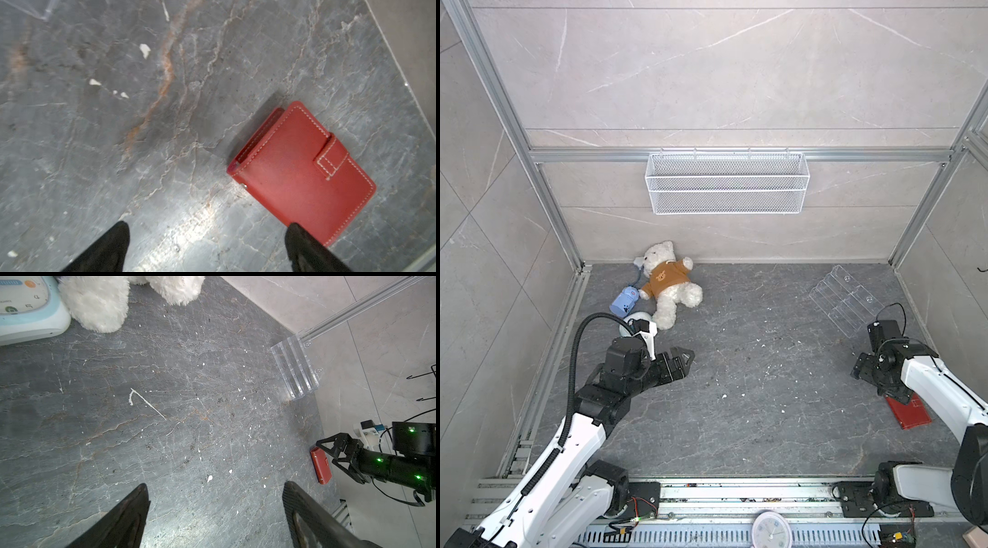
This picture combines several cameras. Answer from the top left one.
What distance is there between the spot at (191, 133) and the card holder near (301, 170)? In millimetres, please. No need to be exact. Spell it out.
Ninety-eight millimetres.
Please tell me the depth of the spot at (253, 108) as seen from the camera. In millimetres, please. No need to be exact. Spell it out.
One hundred fifty-three millimetres.
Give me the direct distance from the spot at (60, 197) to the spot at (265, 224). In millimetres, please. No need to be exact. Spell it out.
One hundred eighty-four millimetres.
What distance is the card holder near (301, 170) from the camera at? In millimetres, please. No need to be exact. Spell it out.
One hundred forty-five millimetres.
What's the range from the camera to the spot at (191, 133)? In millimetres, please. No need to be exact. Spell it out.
One hundred forty-six millimetres.
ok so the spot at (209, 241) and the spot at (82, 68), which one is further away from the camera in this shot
The spot at (209, 241).
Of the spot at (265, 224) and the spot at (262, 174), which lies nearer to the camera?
The spot at (262, 174).
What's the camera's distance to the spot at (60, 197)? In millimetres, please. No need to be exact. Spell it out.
One hundred thirty-five millimetres.
